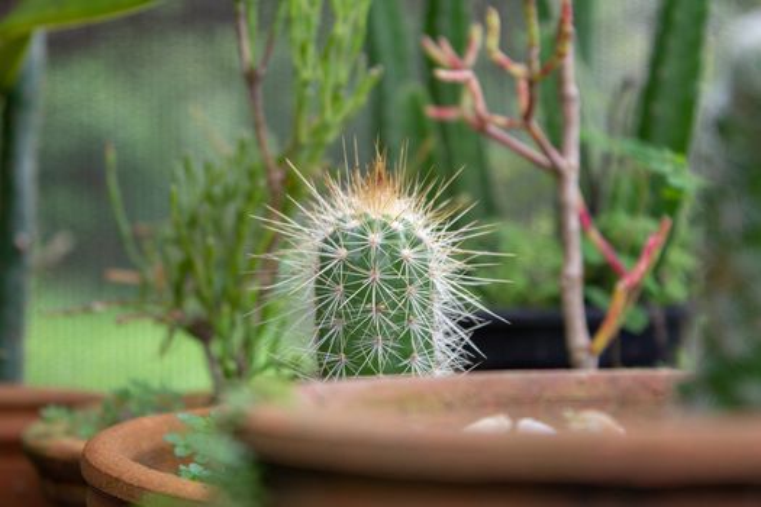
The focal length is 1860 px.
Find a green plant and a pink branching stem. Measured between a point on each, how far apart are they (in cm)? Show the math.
Green plant: pixel (381, 274), depth: about 92.6 cm
Pink branching stem: pixel (629, 288), depth: about 120.2 cm
Difference across the image: about 16.1 cm
Depth difference = 120.2 - 92.6 = 27.6 cm
Total distance = sqrt(difference across the image^2 + depth difference^2) = sqrt(16.1^2 + 27.6^2) = 32.0 cm
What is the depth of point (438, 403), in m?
0.70
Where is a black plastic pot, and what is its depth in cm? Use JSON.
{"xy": [550, 341], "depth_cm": 144.2}
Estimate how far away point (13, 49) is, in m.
1.37
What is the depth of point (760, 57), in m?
0.63
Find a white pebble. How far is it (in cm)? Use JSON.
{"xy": [490, 425], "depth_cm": 71.2}
